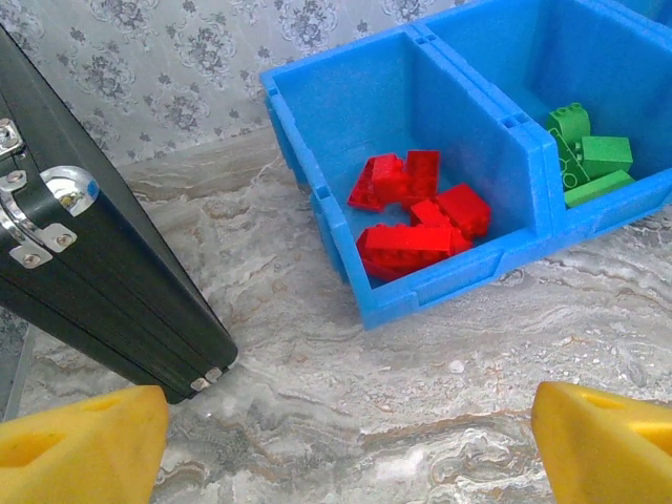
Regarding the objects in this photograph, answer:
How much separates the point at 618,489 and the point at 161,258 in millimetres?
227

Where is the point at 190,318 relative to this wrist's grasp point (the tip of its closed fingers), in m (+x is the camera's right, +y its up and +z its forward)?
(-0.096, -0.006, 0.164)

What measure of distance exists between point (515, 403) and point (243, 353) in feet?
0.697

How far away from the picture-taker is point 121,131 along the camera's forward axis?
0.497m

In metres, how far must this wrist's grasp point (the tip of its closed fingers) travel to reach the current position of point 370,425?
0.222

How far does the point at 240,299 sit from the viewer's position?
0.373 m

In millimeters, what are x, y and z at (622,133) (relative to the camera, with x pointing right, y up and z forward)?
(258, 109, 375)

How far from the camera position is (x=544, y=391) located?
0.288 feet

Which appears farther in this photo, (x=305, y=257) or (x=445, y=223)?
(x=305, y=257)

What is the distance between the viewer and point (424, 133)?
16.48 inches

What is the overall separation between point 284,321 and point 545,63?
379mm

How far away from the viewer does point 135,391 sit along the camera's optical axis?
8.4 cm

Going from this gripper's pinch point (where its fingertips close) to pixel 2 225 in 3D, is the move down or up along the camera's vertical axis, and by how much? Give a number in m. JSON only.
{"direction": "up", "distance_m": 0.046}

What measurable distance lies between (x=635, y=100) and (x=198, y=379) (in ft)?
1.389

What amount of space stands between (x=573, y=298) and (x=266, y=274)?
0.263 m

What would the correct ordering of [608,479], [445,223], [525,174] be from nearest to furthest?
[608,479] → [525,174] → [445,223]

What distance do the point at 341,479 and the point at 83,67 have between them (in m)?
0.470

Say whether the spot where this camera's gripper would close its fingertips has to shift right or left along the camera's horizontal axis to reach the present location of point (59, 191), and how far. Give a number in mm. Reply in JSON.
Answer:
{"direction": "left", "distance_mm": 115}

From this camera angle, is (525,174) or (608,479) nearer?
(608,479)

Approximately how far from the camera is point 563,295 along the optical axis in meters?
0.329

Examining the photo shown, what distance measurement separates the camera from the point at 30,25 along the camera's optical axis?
0.394m

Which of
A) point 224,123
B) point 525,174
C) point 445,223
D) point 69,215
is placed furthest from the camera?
point 224,123

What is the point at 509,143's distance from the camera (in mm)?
286

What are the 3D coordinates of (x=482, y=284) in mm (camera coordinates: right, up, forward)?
(110, -24, 320)

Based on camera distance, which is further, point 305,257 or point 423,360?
point 305,257

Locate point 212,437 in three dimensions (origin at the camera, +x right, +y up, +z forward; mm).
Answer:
(-96, -138, 307)

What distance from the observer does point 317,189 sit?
11.01 inches
